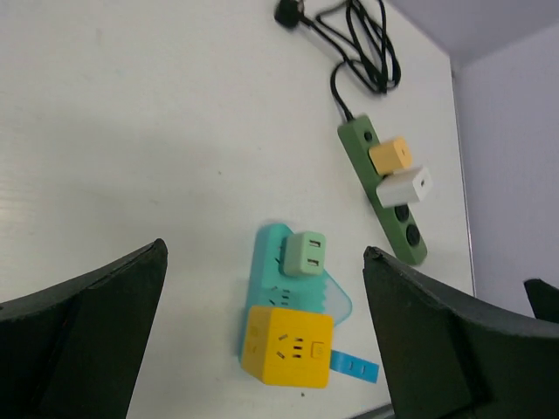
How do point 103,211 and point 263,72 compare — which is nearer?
point 103,211

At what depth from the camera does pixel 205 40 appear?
366mm

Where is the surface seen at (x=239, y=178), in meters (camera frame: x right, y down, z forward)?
(-0.042, -0.036, 0.372)

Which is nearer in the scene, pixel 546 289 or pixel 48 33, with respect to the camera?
pixel 48 33

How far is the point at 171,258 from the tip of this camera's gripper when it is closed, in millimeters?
189

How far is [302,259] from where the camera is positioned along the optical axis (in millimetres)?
310

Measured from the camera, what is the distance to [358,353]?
0.454 m

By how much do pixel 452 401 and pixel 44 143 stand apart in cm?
30.4

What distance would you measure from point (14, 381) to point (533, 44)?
97.5 cm

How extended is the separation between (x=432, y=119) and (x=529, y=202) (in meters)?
0.273

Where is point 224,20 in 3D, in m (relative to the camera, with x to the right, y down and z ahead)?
(-0.062, -0.218, 0.386)

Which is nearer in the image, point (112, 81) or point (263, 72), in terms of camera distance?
point (112, 81)

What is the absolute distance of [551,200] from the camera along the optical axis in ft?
2.225

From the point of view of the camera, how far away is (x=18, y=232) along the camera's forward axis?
0.802 ft

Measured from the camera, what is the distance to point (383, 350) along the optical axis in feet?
0.395

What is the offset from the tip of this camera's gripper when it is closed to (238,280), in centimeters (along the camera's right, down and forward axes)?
(-3.5, 5.4, 20.5)

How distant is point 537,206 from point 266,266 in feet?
2.147

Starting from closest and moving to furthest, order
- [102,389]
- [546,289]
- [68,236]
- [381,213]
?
[102,389] → [68,236] → [546,289] → [381,213]

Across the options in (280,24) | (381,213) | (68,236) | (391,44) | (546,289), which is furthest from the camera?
(391,44)

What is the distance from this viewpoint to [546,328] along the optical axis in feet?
0.214

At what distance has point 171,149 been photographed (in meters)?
0.327

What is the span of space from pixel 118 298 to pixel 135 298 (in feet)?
0.042

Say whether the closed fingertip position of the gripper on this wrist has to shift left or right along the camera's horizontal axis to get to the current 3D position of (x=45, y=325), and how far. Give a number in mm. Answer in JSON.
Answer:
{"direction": "left", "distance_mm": 44}

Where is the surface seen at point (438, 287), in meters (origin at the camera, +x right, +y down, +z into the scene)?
(0.046, 0.022, 0.097)

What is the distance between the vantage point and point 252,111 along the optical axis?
39.5 centimetres

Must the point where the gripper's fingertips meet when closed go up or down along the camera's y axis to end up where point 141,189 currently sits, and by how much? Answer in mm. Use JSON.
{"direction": "up", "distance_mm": 37}

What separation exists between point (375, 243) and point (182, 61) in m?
0.354
